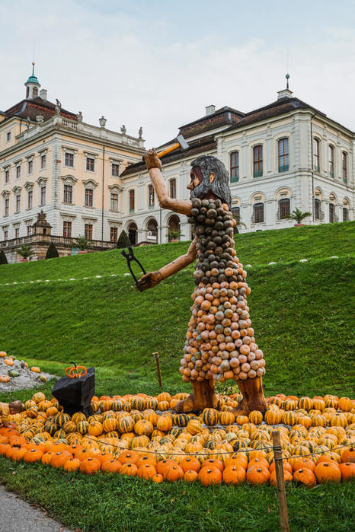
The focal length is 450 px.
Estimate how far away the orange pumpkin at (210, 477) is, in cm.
335.5
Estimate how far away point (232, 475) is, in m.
3.34
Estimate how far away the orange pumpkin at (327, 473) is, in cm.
328.3
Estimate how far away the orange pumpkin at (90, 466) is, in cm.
364.3
